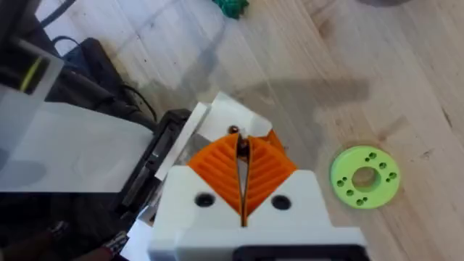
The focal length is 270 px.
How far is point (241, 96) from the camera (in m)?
0.40
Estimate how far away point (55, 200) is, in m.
1.61
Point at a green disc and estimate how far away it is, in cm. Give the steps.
Position in the image: (365, 196)
Endpoints: (330, 177), (399, 177)
Size in pixels = 399 - 330 = 69 px
Physical size ≈ 9.0 cm
Distance from the camera = focal length * physical size / size in pixels = 270 * 9.0 / 69 = 35.2 cm
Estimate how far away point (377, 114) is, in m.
0.37
